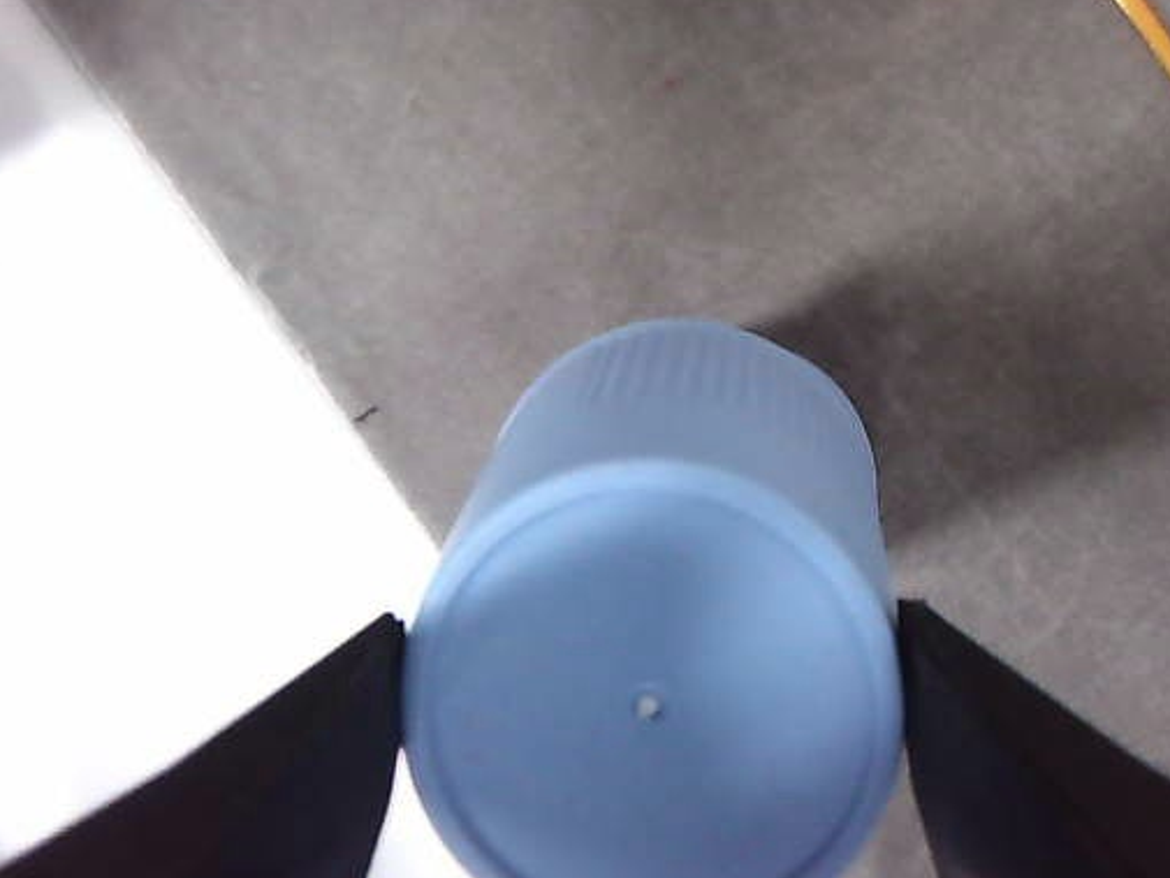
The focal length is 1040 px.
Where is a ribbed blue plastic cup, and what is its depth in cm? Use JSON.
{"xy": [656, 675], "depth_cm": 12.2}
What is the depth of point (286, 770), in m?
0.089
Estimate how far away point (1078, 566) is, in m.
0.310
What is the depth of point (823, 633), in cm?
11.8
